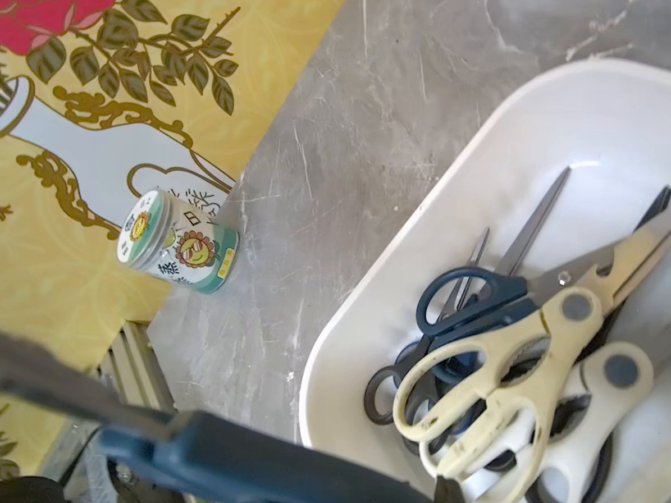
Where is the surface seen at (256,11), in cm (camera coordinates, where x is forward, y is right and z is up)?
(50.7, -8.7, 26.5)

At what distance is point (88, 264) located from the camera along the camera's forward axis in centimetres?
55.3

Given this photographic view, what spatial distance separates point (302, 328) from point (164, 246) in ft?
0.553

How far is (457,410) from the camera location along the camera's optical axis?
0.181 meters

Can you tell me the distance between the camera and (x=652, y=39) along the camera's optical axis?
0.721 feet

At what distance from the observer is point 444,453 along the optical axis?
7.15 inches

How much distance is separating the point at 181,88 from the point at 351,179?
26.4cm

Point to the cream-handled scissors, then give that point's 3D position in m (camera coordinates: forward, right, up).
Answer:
(505, 366), at (0.177, 0.087, -0.055)

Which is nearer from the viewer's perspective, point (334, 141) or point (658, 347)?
point (658, 347)

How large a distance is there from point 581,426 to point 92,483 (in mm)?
529

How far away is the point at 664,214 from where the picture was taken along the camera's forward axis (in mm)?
169

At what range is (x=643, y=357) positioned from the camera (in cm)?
14.0

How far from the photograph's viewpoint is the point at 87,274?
0.556 m

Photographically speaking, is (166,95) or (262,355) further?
(166,95)

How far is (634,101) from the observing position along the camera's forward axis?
0.165 meters

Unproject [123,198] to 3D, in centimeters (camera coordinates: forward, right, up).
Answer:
(53.9, -25.2, 5.7)

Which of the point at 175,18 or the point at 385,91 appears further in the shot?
the point at 175,18

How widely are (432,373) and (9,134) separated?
0.499 metres
